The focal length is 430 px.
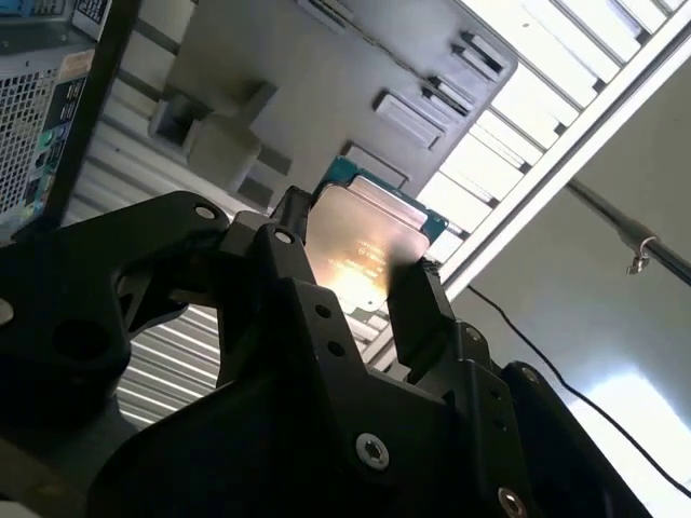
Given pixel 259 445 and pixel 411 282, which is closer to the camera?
pixel 259 445

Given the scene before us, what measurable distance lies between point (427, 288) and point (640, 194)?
1469 millimetres

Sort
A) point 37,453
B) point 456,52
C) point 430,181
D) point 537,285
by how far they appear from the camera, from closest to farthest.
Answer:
point 37,453 → point 456,52 → point 430,181 → point 537,285

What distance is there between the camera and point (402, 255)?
0.477ft

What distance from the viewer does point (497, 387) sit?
93 millimetres

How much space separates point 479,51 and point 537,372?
253 millimetres

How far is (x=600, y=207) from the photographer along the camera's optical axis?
592mm

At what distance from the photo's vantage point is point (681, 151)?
1.226 meters

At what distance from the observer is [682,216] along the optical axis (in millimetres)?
1336

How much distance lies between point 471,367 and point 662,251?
51.0 centimetres

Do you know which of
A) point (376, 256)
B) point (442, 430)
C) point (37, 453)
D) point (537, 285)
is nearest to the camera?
point (37, 453)

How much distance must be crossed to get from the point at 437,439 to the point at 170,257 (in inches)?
2.59

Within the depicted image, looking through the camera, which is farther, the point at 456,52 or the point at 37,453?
the point at 456,52

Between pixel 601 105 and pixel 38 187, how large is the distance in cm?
44.8

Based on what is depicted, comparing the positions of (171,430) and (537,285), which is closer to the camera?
(171,430)

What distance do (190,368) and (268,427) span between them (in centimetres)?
46.0

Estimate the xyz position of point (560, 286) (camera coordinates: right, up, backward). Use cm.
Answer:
(74.7, -9.8, -146.9)

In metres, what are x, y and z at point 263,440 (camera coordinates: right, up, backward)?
(-0.013, -0.028, -0.066)

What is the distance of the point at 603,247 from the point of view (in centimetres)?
138.7

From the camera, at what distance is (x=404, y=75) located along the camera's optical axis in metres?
0.320

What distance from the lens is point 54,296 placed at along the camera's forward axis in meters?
0.065

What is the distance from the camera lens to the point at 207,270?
10.2 centimetres

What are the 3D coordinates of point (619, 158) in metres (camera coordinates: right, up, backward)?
(0.800, 0.292, -1.233)
